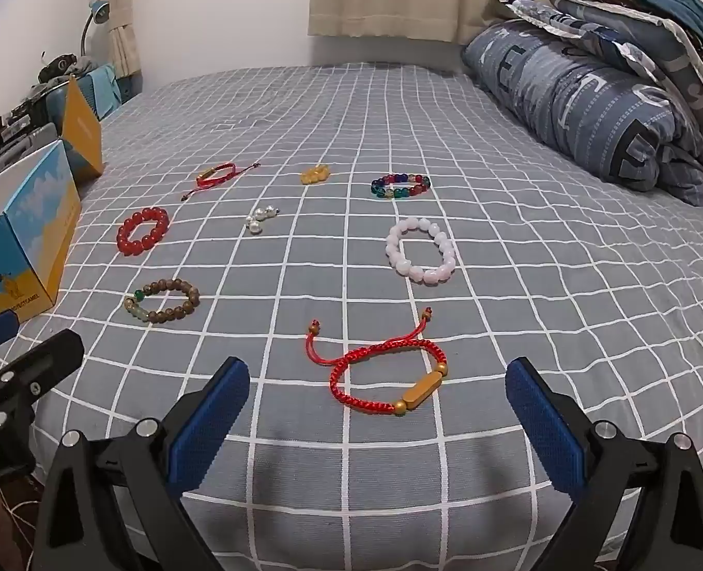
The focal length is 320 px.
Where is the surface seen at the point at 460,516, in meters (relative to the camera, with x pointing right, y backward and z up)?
(0.049, -0.118, -0.113)

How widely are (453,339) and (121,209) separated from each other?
1.409ft

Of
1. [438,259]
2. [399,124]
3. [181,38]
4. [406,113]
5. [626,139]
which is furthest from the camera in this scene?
[181,38]

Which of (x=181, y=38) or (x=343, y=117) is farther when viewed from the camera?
(x=181, y=38)

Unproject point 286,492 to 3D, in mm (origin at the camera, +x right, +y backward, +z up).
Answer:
(-35, -131, -102)

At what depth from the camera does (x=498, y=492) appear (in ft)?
0.403

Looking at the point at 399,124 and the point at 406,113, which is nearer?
the point at 399,124

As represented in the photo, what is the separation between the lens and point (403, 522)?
119mm

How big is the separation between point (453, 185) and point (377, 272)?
0.632ft

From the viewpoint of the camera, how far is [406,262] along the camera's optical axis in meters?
0.252

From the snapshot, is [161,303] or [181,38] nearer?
[161,303]

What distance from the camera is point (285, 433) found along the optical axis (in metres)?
0.154

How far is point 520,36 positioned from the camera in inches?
24.03

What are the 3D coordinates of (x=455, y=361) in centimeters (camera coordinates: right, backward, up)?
(6.4, -18.7, -4.8)

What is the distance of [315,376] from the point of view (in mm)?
181

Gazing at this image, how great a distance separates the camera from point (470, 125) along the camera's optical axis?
64.1 centimetres

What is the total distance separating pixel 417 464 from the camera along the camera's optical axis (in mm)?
140

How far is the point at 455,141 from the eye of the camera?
53.4 centimetres

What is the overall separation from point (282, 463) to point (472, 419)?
0.104 m

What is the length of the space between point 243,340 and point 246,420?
0.195ft

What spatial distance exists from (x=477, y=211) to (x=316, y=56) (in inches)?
43.06

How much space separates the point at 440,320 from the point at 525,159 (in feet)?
1.436

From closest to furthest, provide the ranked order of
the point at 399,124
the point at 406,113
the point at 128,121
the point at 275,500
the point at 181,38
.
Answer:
the point at 275,500, the point at 399,124, the point at 406,113, the point at 128,121, the point at 181,38
